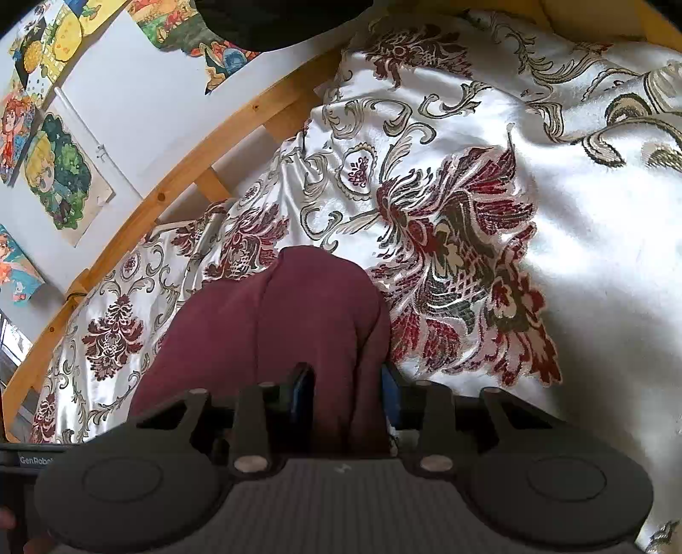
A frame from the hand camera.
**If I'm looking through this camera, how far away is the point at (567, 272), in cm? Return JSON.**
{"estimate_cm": 8.3}

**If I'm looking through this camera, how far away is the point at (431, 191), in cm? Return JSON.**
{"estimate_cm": 18.7}

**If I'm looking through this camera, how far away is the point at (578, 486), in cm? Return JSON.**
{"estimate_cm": 3.9}

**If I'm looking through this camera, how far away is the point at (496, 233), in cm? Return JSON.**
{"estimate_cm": 11.4}

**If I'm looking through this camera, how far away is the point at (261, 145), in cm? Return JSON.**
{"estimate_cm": 57.7}

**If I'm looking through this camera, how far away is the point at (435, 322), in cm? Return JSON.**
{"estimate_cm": 15.9}

